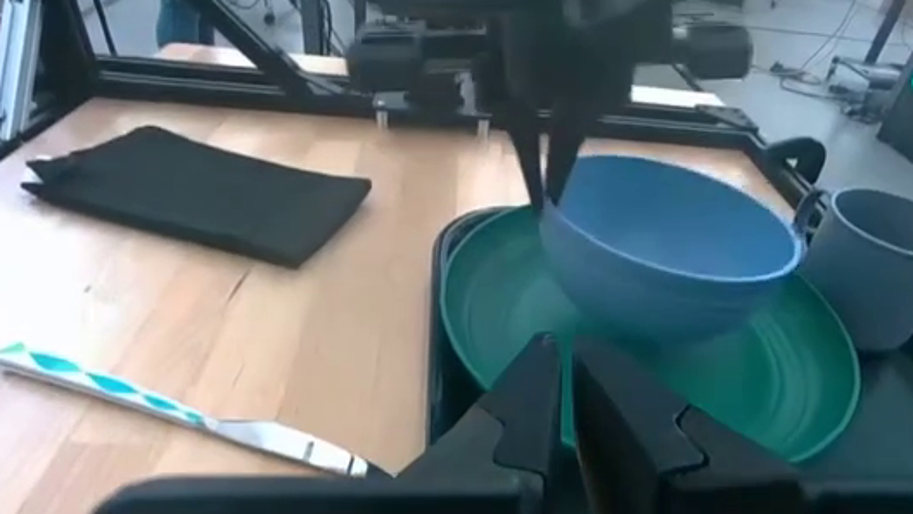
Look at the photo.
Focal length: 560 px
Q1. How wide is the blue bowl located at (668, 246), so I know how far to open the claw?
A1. Looks like 12.1 cm.

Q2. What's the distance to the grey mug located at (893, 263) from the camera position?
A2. 33.9 cm or so.

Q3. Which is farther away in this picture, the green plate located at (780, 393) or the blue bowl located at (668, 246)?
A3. The blue bowl is deeper.

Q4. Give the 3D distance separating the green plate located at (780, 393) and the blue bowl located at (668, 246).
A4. The distance is about 11.8 cm.

